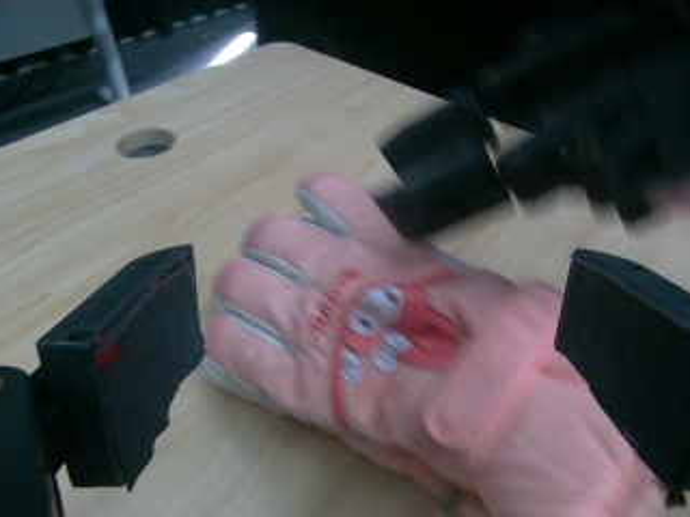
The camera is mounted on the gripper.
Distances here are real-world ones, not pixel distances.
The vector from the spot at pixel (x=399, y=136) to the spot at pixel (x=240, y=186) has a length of 21.6 cm.
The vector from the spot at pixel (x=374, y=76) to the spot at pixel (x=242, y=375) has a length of 40.6 cm.
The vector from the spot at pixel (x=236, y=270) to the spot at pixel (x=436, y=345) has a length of 10.3 cm.
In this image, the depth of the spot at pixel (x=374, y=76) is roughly 51.5 cm.
